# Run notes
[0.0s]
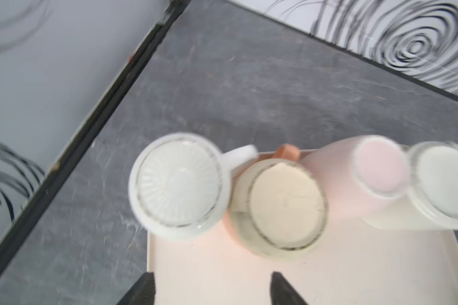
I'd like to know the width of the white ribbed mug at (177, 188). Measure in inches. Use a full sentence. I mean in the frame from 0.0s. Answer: The white ribbed mug at (177, 188) has a width of 3.6 inches.
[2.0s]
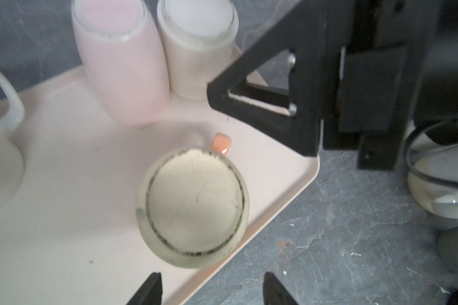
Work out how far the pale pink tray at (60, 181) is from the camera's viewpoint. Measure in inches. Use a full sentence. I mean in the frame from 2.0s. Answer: The picture puts the pale pink tray at (60, 181) at a depth of 8.0 inches.
